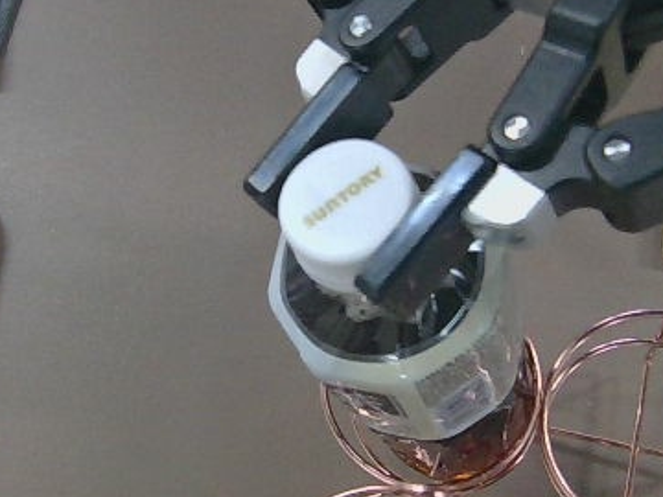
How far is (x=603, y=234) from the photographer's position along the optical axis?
1.566 feet

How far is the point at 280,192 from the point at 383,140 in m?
0.311

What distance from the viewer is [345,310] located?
210mm

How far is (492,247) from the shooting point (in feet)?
0.691

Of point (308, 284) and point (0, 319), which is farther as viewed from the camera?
point (0, 319)

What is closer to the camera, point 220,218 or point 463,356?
point 463,356

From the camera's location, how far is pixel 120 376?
0.475m

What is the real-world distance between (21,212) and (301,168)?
363 mm

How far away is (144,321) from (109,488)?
0.094m

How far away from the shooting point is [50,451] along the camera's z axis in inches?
18.36

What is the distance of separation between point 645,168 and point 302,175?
7.1cm

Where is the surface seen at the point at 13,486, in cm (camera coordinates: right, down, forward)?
(-17.6, 13.2, 46.2)

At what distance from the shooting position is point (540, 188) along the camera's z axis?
170 mm

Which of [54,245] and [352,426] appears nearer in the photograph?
[352,426]

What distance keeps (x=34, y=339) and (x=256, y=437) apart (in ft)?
0.467

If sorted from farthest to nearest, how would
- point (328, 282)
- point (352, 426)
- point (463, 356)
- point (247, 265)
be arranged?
point (247, 265), point (352, 426), point (463, 356), point (328, 282)

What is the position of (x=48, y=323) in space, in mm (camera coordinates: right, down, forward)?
(-164, 43, 487)

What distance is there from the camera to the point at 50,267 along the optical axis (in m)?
0.496

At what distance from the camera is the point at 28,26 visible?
542 mm

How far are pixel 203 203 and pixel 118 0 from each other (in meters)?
0.150

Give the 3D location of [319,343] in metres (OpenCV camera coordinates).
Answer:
(-0.003, 0.024, 0.216)

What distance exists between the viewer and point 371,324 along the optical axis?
0.211m

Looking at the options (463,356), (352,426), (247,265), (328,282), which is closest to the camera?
(328,282)
